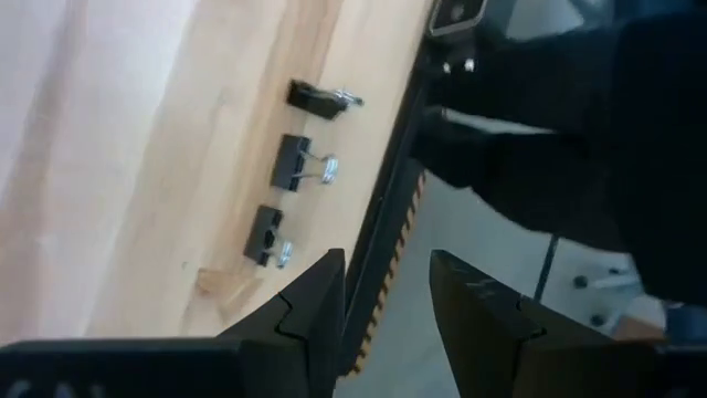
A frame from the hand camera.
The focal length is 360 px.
Input: please estimate depth for the surface at [190, 245]
I need it in cm.
Output: 20.4
Input: please estimate depth for the surface at [443, 213]
I need it in cm.
Output: 137.5
Input: please estimate depth for the surface at [138, 131]
I need it in cm.
Output: 18.3
